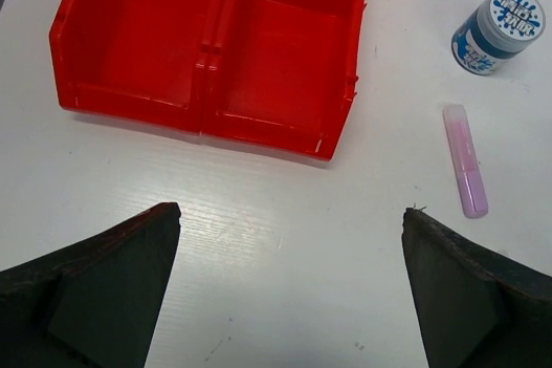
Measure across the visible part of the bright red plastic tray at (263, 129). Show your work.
Real span ≈ 24.0 cm
Opposite edges: (60, 4), (359, 39)
Apparent span = √((359 - 60)² + (39 - 4)²) = 301 px
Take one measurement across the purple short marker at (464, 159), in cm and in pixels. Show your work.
Real span ≈ 11.8 cm
Opposite edges: (452, 105), (477, 217)
Apparent span = √((477 - 452)² + (217 - 105)²) = 115 px
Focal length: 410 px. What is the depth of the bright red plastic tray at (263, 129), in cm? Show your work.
Distance = focal length × real span / apparent span = 410 × 24.0 / 301 = 32.7 cm
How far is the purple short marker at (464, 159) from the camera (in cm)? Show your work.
Distance = focal length × real span / apparent span = 410 × 11.8 / 115 = 42.1 cm
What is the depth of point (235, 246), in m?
0.370
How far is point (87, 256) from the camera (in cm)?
9.4
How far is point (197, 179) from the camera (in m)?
0.379
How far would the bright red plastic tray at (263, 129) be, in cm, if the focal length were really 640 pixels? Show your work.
Distance = focal length × real span / apparent span = 640 × 24.0 / 301 = 51.0 cm
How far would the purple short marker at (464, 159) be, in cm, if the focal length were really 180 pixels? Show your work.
Distance = focal length × real span / apparent span = 180 × 11.8 / 115 = 18.5 cm
